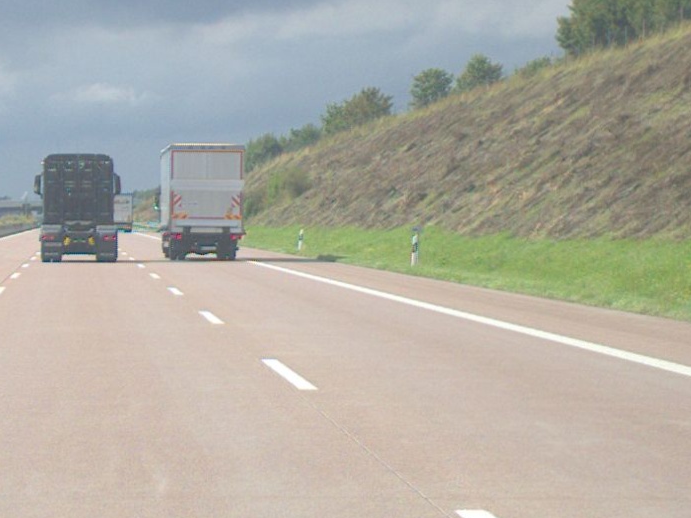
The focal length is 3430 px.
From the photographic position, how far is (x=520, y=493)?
18642 mm

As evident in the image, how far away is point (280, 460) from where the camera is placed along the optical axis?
2062cm

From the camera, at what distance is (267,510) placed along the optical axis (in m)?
17.3

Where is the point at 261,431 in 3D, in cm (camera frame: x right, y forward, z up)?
(-57, 2354, -117)

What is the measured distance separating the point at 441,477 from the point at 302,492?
1.22 m

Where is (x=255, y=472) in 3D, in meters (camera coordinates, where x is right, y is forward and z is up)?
(-0.52, 19.81, -1.23)

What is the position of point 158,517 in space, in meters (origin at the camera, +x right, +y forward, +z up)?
(-0.93, 16.96, -1.27)

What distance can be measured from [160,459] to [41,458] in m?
0.72

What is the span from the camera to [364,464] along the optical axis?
20375mm

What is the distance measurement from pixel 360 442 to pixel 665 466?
7.95 feet

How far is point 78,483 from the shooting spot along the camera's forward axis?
18.9m

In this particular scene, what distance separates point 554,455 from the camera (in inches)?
844

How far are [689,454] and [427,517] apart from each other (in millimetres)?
4813

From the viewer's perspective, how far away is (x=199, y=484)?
743 inches

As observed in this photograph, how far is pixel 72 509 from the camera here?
17193mm

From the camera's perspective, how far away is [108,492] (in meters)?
18.4
